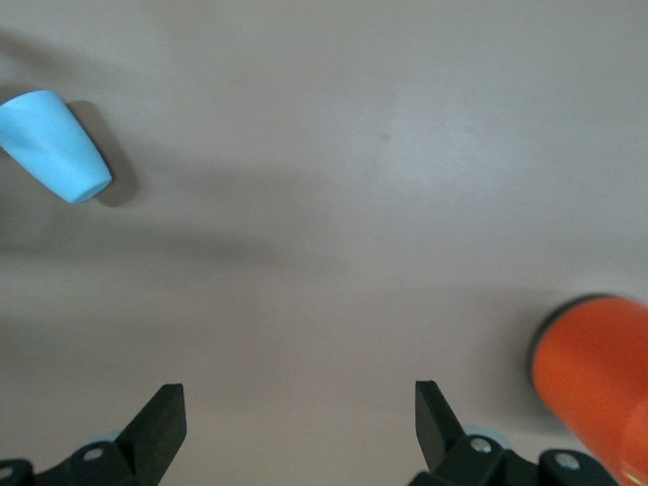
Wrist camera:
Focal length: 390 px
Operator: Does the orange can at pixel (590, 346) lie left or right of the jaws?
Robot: right
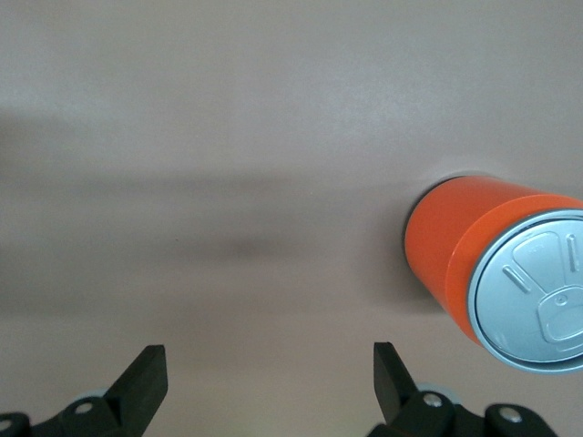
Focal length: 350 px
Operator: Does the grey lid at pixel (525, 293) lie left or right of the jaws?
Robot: right
